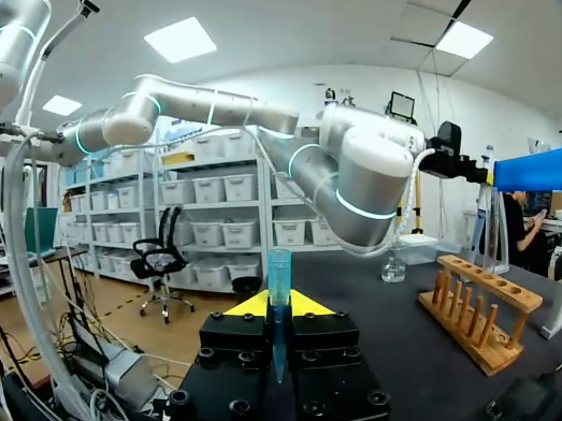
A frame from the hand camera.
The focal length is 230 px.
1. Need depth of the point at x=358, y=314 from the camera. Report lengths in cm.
34.7 centimetres
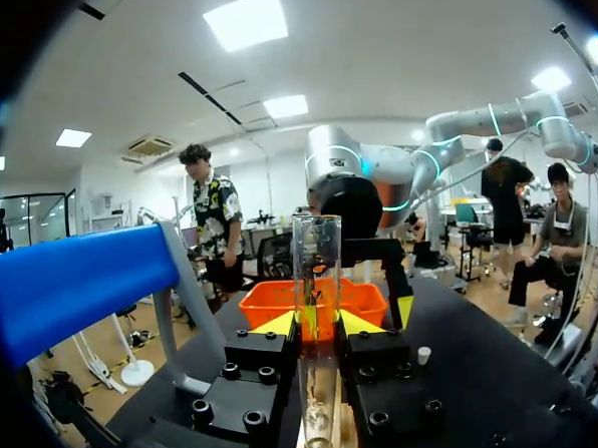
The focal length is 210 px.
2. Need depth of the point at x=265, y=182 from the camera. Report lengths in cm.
517.7 centimetres
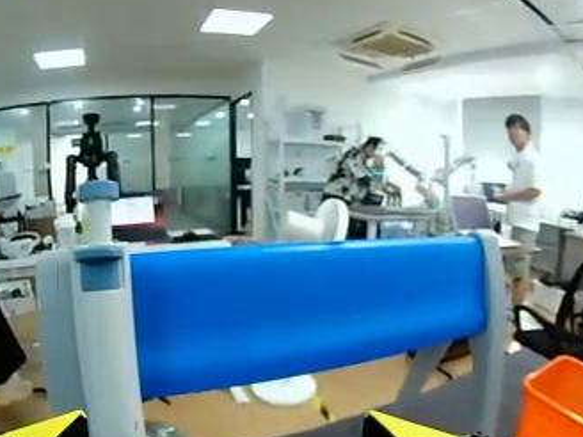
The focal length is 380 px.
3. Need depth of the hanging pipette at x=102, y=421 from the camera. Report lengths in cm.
11.9 centimetres
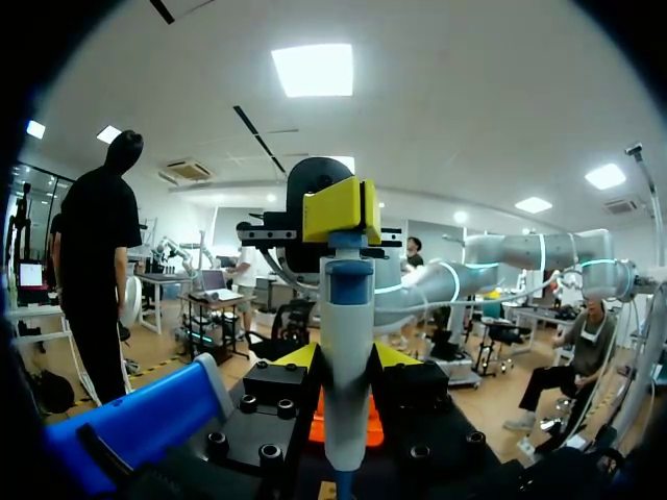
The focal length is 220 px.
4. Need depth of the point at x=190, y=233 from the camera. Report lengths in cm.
471.4 centimetres
